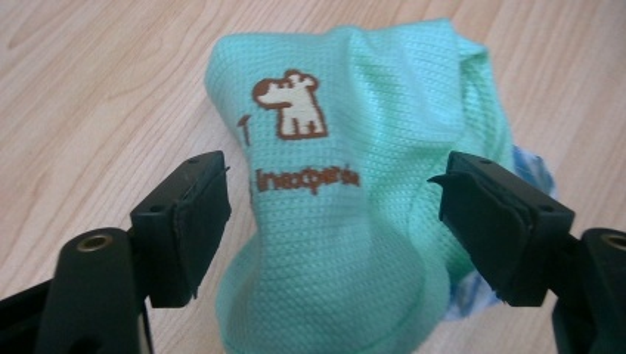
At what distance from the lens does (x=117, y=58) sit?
0.157 metres

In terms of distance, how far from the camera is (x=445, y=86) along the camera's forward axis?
123 mm

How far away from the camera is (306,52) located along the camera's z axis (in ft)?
0.351

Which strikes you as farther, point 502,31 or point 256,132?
point 502,31

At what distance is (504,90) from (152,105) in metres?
0.168

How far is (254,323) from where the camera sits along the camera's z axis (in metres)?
0.089

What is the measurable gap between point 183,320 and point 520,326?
137 millimetres

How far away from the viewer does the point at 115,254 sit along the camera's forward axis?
0.211 ft

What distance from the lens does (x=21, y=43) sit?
15.8 centimetres

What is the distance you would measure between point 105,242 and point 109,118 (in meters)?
0.105

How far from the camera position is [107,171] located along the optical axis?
5.67 inches

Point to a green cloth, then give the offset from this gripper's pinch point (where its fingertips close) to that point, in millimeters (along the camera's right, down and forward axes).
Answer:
(347,183), offset (1, 0, -15)

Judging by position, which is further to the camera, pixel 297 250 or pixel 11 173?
pixel 11 173

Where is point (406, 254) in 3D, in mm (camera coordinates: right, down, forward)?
(31, 26, 106)

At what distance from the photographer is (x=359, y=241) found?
0.325 feet

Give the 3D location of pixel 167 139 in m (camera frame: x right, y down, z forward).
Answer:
(-0.067, -0.018, 0.147)

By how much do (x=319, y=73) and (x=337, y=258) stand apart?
59 mm

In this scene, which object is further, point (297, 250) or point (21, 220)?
point (21, 220)
